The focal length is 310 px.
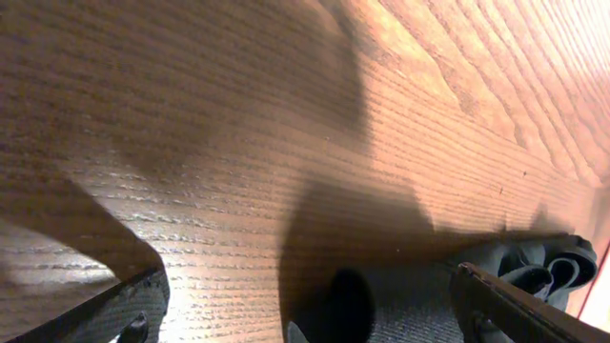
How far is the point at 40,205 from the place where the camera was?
7.4 cm

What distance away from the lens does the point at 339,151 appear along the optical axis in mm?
127

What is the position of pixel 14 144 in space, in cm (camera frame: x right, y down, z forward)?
(-6.6, -0.6, 6.9)

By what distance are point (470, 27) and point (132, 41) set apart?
158 mm

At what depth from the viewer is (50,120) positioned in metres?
0.071

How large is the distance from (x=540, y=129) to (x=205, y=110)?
27.4cm

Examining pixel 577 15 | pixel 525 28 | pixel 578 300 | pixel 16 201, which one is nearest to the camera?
pixel 16 201

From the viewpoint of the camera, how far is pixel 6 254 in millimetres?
73

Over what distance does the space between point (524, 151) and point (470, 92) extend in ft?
0.356

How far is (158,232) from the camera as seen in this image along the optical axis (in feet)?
0.303

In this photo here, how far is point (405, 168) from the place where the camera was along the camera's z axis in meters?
0.156

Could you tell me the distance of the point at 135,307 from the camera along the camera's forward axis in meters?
0.081

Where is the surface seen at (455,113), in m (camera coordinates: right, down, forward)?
(0.082, -0.032, 0.171)

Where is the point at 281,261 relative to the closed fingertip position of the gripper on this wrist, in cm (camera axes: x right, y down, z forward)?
(-0.9, 0.2, 2.8)

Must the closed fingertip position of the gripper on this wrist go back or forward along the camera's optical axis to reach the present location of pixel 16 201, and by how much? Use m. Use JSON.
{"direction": "back", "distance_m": 0.024}

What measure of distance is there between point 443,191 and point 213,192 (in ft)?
0.459

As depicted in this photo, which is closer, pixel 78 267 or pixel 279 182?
pixel 78 267

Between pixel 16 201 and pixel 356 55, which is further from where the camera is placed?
pixel 356 55

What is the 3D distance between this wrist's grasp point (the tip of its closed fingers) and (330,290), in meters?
0.054

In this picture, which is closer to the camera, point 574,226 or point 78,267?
point 78,267

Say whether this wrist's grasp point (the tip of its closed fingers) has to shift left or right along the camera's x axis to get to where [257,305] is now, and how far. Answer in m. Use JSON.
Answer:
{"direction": "left", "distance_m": 0.019}

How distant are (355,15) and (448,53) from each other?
2.58 inches

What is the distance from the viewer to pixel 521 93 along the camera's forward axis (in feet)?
0.701

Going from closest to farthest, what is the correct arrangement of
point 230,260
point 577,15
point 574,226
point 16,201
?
point 16,201, point 230,260, point 577,15, point 574,226

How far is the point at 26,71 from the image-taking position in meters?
0.067

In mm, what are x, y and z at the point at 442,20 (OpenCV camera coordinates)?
(64, -72, 145)

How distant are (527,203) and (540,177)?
2.8 cm
